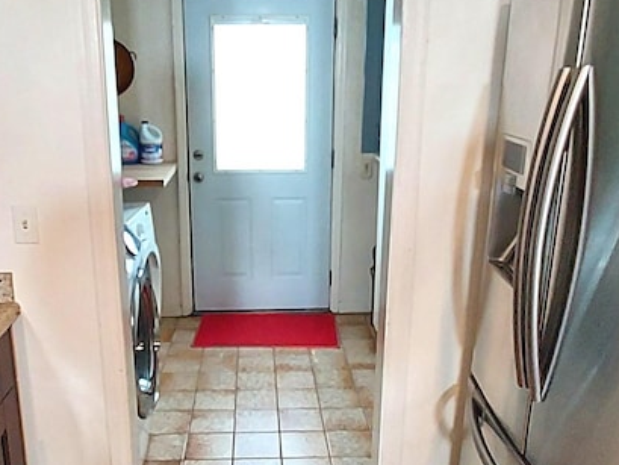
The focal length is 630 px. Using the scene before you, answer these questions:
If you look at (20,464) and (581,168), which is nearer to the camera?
(581,168)

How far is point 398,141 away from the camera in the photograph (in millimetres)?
1789

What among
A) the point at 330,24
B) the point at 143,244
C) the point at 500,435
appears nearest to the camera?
the point at 500,435

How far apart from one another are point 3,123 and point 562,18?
1.38 meters

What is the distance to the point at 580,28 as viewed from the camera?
1250 mm

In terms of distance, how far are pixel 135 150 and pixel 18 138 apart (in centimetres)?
196

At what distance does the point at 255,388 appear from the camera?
3.17 meters

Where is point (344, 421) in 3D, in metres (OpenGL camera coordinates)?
(0.15, -0.86, -2.88)

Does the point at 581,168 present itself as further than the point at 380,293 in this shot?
No

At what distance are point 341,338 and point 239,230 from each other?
0.92m

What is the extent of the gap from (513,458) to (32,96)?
151 cm

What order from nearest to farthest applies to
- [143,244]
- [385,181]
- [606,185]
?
[606,185] → [385,181] → [143,244]

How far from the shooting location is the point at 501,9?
1.72 m

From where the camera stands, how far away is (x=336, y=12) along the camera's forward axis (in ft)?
12.2

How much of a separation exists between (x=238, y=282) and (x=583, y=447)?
119 inches

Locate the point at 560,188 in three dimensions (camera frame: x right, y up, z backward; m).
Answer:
(0.47, 0.08, -1.24)

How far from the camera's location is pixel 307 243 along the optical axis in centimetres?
407

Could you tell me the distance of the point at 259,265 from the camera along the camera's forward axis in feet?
13.4

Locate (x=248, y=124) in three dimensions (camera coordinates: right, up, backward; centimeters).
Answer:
(-37, 66, -387)

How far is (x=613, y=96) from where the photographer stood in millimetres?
1147

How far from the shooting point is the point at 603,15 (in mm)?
1184

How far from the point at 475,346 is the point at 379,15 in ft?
8.04

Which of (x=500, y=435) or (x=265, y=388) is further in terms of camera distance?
(x=265, y=388)
